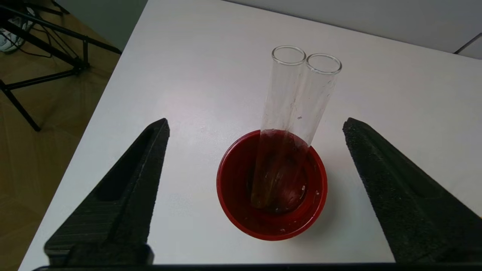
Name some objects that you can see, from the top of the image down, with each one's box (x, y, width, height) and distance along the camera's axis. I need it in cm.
1. black metal stand: [0, 5, 122, 126], 129.7 cm
2. red cup: [217, 130, 111, 111], 21.1 cm

